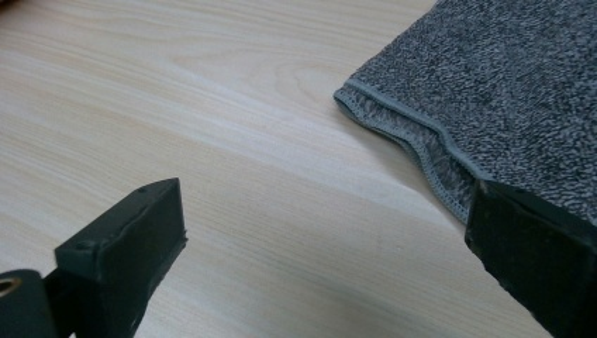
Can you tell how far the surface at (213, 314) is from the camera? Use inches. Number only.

5.7

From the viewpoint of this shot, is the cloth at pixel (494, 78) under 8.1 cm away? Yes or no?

no

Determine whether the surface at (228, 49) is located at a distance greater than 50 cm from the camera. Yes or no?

no

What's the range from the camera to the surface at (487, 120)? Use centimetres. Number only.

15.7

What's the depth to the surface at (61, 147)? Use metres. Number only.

0.192

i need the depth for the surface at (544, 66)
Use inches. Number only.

6.3

